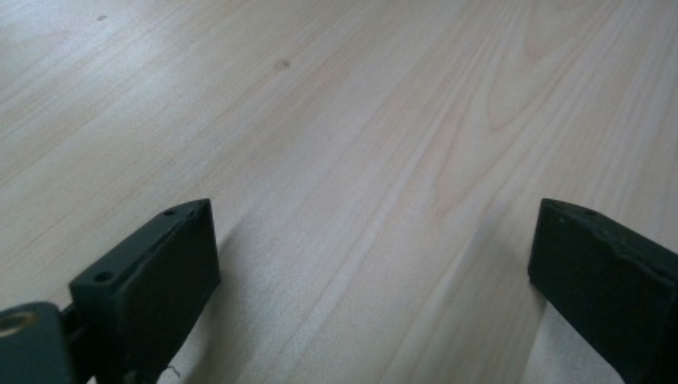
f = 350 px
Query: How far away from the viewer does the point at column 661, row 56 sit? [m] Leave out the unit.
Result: 0.136
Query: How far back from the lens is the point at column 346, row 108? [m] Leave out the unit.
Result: 0.126
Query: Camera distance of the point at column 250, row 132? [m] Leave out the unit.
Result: 0.122
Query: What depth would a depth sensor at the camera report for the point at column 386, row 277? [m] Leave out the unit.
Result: 0.099
